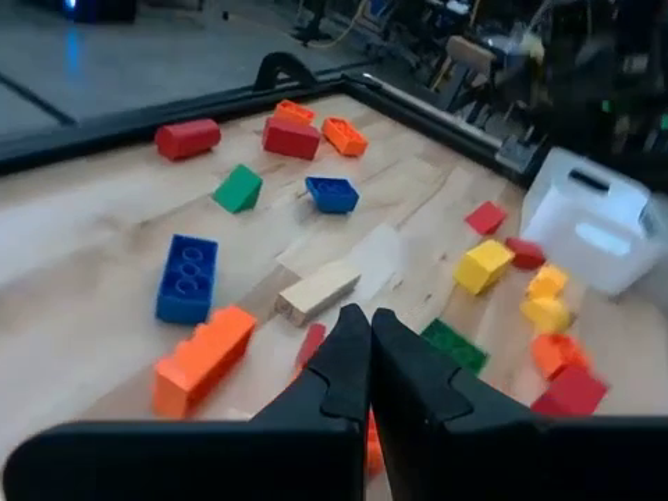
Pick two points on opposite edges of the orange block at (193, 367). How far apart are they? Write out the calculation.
True size ≈ 7.1 cm
Endpoints: (153, 408), (248, 313)
Size in the image = sqrt((248 - 153)^2 + (408 - 313)^2) = 134 px
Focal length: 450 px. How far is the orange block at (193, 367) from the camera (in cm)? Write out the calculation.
Depth = focal length * true size / size in the image = 450 * 7.1 / 134 = 23.8 cm
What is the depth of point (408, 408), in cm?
7.0
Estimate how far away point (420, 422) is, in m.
0.065
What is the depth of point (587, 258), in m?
0.489
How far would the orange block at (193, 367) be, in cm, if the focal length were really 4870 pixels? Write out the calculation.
Depth = focal length * true size / size in the image = 4870 * 7.1 / 134 = 258.0 cm
